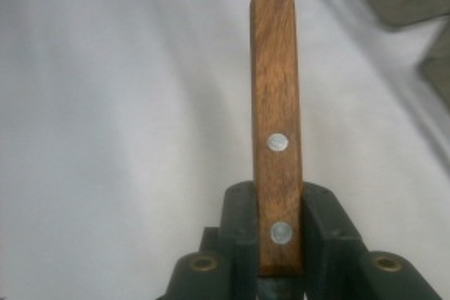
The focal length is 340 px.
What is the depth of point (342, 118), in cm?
18.7
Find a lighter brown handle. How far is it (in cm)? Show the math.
Pixel: (275, 81)
Edge pixels: (253, 138), (299, 137)
Span in pixels = √((299 − 253)² + (138 − 137)²) = 46 px
True span ≈ 1.2 cm
Distance from the camera = focal length × true span / span in pixels = 340 × 1.2 / 46 = 8.9 cm
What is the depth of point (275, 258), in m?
0.084
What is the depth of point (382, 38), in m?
0.216
